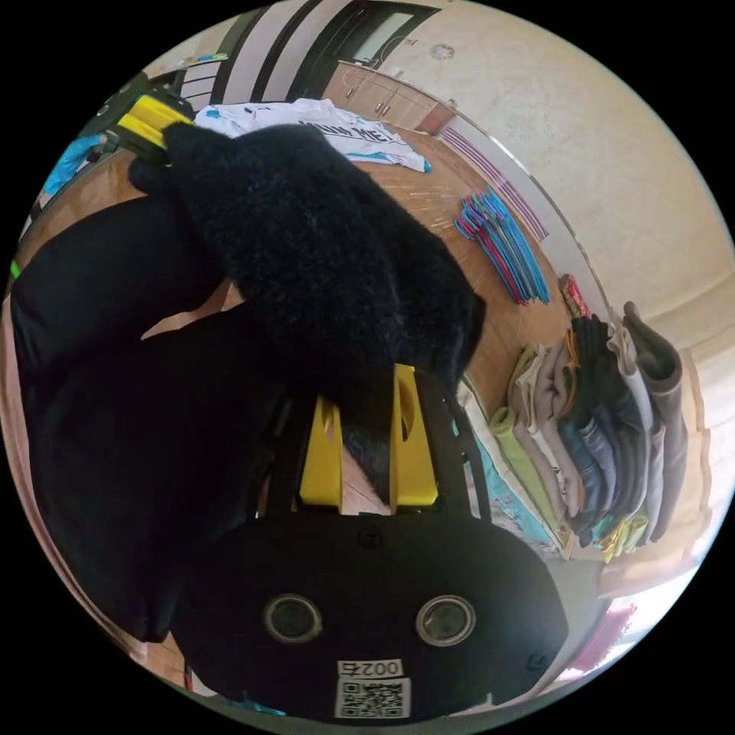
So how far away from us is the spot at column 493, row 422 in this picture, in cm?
33.9
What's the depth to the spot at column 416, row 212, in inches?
16.0
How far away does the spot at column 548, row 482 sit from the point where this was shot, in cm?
32.4
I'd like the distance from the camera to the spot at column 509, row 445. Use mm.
333
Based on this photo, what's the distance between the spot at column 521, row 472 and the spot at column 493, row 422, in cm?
16.6
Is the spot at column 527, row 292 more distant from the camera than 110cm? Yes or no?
no
